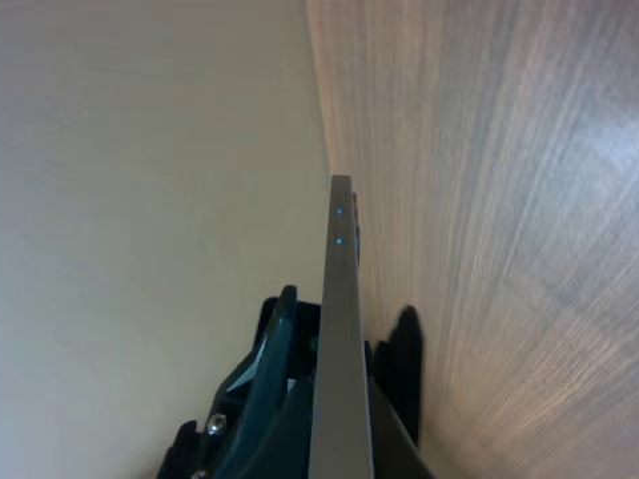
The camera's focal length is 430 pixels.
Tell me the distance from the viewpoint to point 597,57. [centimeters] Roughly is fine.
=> about 19 cm
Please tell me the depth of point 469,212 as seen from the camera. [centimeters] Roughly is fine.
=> about 35 cm
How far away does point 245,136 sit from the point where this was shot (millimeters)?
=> about 472 mm
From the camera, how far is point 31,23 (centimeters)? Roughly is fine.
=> about 31 cm
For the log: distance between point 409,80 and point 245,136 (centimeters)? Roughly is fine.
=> about 21 cm
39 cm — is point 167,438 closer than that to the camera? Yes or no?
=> no
